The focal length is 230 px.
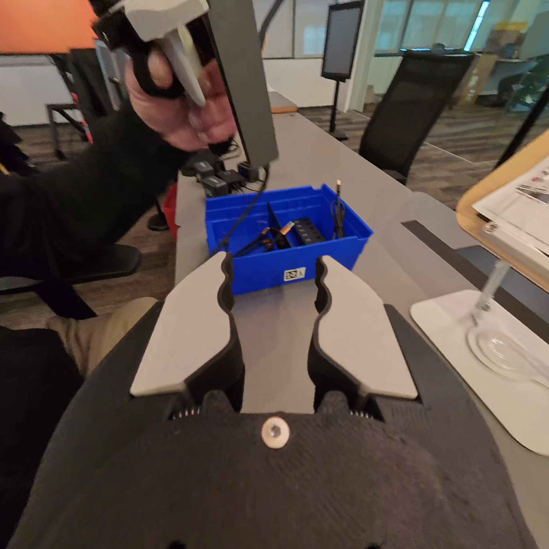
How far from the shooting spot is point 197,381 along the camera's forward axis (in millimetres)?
63

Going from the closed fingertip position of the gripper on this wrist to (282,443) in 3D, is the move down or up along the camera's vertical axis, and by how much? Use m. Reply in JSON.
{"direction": "down", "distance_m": 0.047}

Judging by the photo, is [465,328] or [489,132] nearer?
[465,328]

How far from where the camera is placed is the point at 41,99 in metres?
3.309

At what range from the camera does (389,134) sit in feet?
3.836

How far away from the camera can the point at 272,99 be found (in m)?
1.696

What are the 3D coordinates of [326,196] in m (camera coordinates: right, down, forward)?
(0.124, -0.185, 0.548)

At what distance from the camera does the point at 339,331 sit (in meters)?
0.078

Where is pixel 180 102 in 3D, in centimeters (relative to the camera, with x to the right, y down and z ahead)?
(-8.7, -15.9, 21.3)

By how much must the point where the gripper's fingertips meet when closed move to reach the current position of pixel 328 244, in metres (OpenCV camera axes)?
(0.092, -0.042, 0.250)

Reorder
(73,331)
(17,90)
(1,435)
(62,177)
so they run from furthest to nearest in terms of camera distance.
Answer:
(17,90)
(73,331)
(62,177)
(1,435)

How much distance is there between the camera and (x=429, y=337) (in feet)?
1.230

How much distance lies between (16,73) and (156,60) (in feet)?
16.836

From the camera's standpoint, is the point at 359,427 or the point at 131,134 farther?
the point at 131,134

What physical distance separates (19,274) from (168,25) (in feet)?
1.332

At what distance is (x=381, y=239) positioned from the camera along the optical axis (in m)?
0.565

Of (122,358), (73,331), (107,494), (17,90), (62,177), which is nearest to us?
(107,494)

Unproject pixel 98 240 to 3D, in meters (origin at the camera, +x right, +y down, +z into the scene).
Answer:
(-0.269, -0.052, 0.352)

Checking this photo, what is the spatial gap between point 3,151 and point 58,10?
2617 millimetres

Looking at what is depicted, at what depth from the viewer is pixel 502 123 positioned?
3.796 m

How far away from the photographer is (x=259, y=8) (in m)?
3.619

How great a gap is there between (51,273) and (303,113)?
513.7 cm

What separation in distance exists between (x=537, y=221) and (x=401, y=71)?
1.333 m

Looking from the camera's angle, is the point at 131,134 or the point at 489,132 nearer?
the point at 131,134

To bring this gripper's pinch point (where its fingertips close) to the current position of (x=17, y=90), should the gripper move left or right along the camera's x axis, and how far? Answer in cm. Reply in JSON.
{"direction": "left", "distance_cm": 354.4}

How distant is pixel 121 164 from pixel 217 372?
1.026ft

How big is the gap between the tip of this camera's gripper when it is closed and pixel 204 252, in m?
0.428
